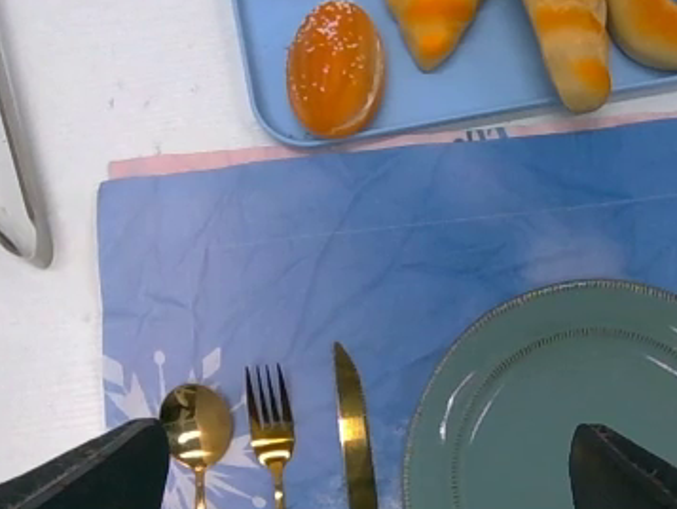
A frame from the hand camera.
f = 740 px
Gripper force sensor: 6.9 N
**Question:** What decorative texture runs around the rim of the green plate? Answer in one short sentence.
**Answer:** The plate's rim has a beaded texture of small raised dots.

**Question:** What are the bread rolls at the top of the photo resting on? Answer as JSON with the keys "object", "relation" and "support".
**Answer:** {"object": "bread rolls", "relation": "on", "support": "light blue tray"}

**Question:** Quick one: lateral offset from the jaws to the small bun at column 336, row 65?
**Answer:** Roughly 29 mm left for the small bun at column 336, row 65.

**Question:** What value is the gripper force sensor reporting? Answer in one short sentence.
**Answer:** The gripper force sensor reads 6.9 N.

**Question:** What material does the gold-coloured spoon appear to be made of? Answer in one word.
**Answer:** Metal

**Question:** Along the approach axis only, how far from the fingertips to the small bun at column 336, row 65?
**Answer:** The small bun at column 336, row 65 is 295 mm ahead.

